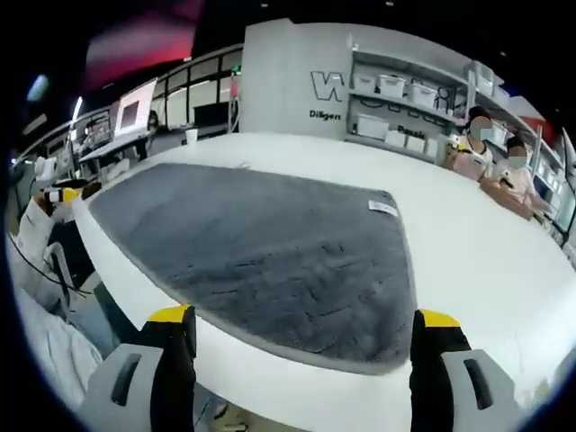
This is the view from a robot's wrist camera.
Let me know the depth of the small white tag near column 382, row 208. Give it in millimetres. 302 mm
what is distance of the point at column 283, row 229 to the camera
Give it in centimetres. 23.6 cm
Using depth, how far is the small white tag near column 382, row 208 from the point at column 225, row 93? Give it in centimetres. 412.6 cm
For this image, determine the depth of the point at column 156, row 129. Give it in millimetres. 2269 mm
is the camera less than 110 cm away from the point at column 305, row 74 Nope
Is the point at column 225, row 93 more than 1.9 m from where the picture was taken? Yep
